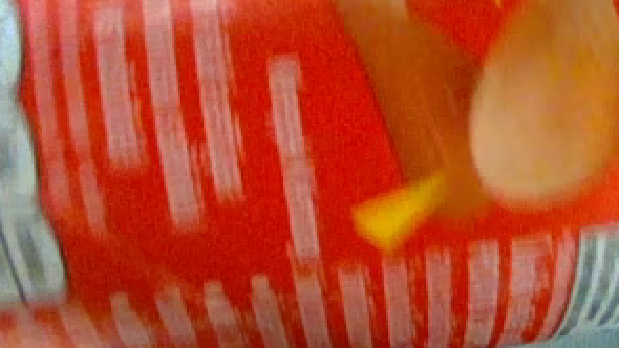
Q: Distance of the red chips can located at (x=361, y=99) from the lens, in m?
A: 0.060 meters
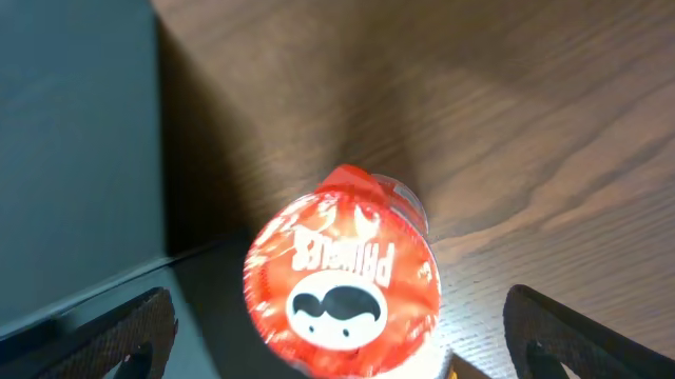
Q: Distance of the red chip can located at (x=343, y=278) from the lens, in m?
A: 0.125 meters
